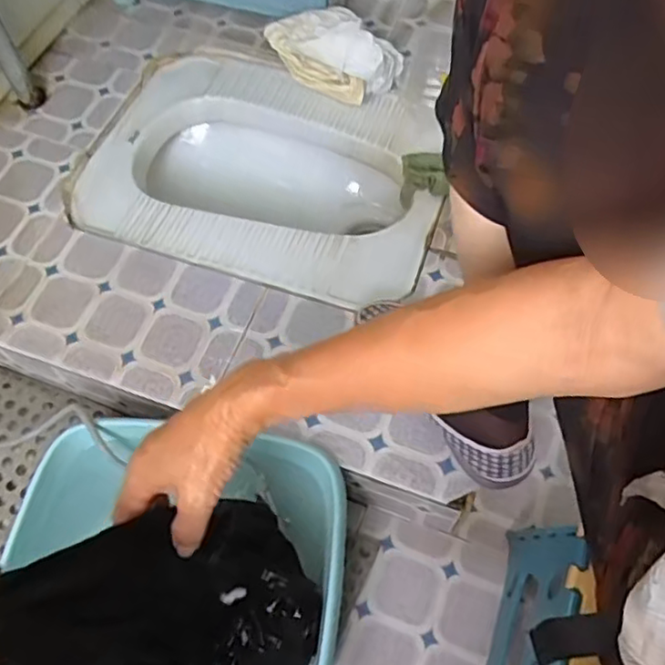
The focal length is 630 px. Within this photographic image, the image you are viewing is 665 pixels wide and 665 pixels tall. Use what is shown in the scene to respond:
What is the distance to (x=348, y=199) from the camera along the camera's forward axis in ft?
3.153

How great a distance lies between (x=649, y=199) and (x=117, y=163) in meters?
0.741

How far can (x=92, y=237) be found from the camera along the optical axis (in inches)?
32.33

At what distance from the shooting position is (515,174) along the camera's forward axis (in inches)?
14.98

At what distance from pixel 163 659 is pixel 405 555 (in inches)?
13.12

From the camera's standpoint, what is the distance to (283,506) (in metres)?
0.671

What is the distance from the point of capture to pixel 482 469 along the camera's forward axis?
612 mm

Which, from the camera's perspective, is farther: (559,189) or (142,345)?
(142,345)

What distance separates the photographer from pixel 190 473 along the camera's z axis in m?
0.404

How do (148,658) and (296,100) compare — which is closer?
(148,658)

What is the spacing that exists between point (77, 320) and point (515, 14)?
59.3 cm

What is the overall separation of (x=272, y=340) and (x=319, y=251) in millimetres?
136

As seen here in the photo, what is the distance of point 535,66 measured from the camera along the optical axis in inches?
13.66

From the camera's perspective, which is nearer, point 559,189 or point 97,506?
point 559,189

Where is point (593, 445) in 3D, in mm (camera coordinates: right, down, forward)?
(176, 76, 428)

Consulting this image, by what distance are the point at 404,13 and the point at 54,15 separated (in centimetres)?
55.5

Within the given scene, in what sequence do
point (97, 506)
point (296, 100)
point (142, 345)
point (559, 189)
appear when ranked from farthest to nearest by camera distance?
1. point (296, 100)
2. point (142, 345)
3. point (97, 506)
4. point (559, 189)

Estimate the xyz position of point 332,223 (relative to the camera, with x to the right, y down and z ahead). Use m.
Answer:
(-0.001, -0.172, 1.006)

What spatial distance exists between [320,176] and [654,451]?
0.661 metres

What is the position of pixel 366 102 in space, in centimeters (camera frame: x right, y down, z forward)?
(5.0, -33.7, 93.0)

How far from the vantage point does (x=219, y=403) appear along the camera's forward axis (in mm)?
401

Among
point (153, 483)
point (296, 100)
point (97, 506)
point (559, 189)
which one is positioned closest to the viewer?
point (559, 189)

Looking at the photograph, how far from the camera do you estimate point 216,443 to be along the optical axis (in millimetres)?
404
